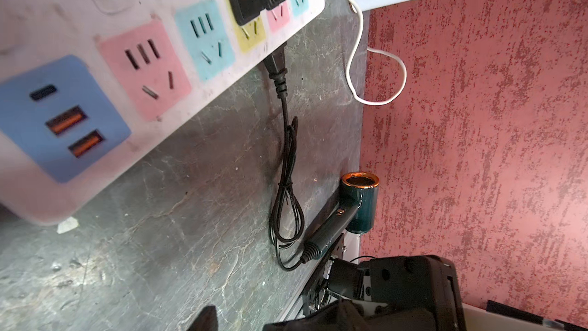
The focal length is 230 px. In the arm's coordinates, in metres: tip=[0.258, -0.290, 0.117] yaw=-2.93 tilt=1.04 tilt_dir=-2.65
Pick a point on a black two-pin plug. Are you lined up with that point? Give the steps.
Black two-pin plug: at (276, 64)
Going straight down, the gripper lands at: (278, 316)
Gap right in the image ≈ 0.125 m
Gap up in the image ≈ 0.121 m
Image right, in the arm's axes = (cos(yaw), sin(yaw)) = (cos(-2.93), sin(-2.93)) = (-0.978, -0.210)
Image up, in the arm's axes = (-sin(yaw), cos(yaw)) = (0.210, -0.978)
Move = gap right × image right + gap up × image up = 0.125 × (-0.978, -0.210) + 0.121 × (0.210, -0.978) = (-0.097, -0.145) m
New position = tip + move = (0.258, -0.290) + (-0.097, -0.145) = (0.161, -0.435) m
Distance to move = √((-0.097)² + (-0.145)²) = 0.174 m
Lined up (within 0.02 m)? 0.174 ≥ 0.02, so no
